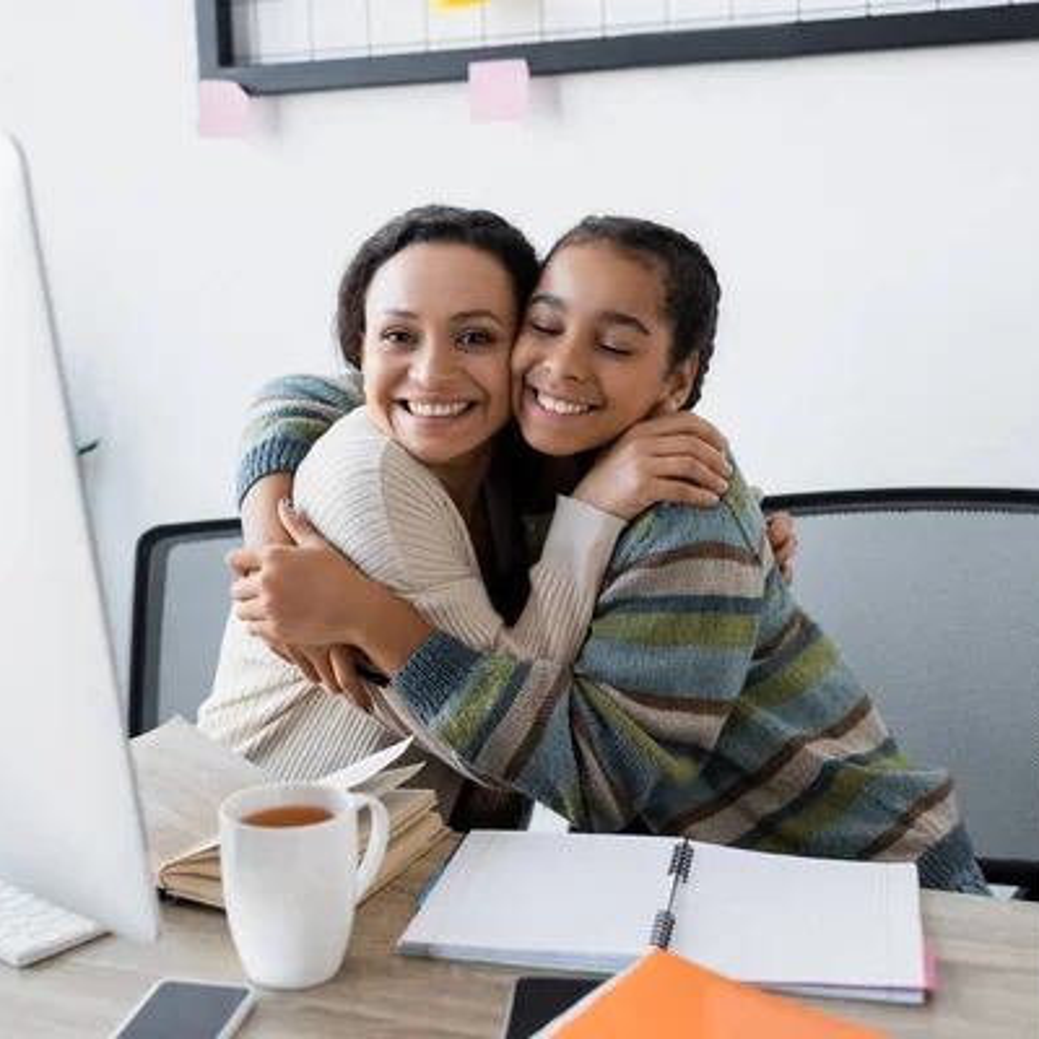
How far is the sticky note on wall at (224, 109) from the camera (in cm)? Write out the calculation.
Edges: (224, 80), (224, 138)
Real size ≈ 8.0 cm
Size in pixels = 138 - 80 = 58 px
Focal length ≈ 1480 px
Distance = focal length * real size / size in pixels = 1480 * 8.0 / 58 = 204.1 cm
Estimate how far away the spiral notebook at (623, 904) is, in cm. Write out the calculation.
Edges: (423, 898), (926, 944)
Real size ≈ 30.8 cm
Size in pixels = sqrt((926 - 423)^2 + (944 - 898)^2) = 505 px
Distance = focal length * real size / size in pixels = 1480 * 30.8 / 505 = 90.3 cm
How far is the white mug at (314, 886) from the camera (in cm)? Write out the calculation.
Edges: (301, 782), (301, 990)
Real size ≈ 11.6 cm
Size in pixels = 990 - 782 = 208 px
Distance = focal length * real size / size in pixels = 1480 * 11.6 / 208 = 82.5 cm
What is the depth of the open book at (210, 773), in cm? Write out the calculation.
Edges: (145, 823), (436, 797)
Real size ≈ 20.5 cm
Size in pixels = sqrt((436 - 145)^2 + (823 - 797)^2) = 292 px
Distance = focal length * real size / size in pixels = 1480 * 20.5 / 292 = 103.9 cm
